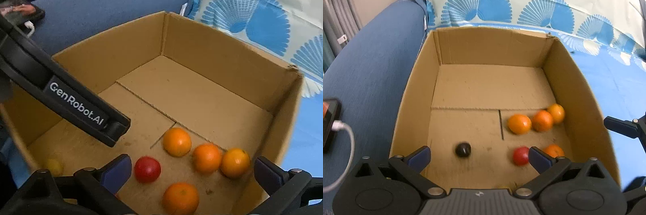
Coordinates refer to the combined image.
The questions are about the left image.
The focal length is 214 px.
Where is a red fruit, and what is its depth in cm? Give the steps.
Position in the image: (147, 169)
Edges: (147, 155), (147, 183)
Apparent span = 183 - 155 = 28 px
Physical span ≈ 3.2 cm
Depth = focal length · physical span / apparent span = 214 · 3.2 / 28 = 24.5 cm
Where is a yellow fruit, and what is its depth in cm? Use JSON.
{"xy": [54, 166], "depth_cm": 20.2}
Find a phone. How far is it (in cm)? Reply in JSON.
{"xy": [22, 10], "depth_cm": 23.4}
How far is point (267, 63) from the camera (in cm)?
32.9
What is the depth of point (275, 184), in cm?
10.5
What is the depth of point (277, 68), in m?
0.322
